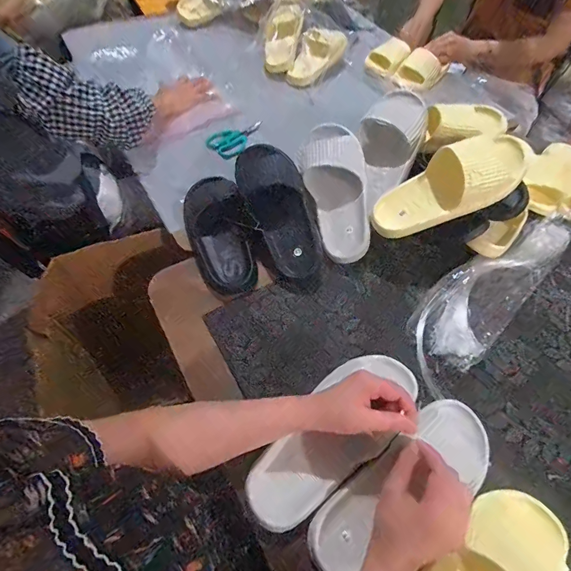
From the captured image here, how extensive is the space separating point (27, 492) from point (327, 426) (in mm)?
290

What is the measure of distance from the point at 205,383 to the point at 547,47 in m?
1.38

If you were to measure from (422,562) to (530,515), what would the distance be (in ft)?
0.58

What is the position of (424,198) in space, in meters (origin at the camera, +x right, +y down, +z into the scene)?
(0.234, -0.147, 0.583)

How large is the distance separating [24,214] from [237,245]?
527mm

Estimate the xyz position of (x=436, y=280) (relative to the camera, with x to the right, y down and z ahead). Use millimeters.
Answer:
(256, -9, 588)

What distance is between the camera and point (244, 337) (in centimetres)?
54.0

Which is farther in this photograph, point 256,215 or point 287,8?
point 287,8

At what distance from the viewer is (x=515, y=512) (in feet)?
1.39

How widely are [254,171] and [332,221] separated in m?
0.16

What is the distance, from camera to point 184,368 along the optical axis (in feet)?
1.73

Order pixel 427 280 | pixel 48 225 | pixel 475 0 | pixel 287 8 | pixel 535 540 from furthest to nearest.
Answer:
pixel 475 0 → pixel 287 8 → pixel 48 225 → pixel 427 280 → pixel 535 540

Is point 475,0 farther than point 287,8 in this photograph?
Yes

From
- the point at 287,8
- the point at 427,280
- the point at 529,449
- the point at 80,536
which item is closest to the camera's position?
the point at 80,536

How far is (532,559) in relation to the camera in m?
0.39

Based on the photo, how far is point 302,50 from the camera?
93.7cm

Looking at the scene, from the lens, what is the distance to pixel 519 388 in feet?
1.73

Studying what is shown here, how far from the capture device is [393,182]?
63.6 centimetres

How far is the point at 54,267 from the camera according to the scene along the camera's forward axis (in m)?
0.63

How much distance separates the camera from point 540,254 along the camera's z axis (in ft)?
2.13

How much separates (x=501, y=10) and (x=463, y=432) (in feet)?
4.11

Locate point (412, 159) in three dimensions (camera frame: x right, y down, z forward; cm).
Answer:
(23.2, -23.0, 63.2)

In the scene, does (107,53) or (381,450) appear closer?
(381,450)
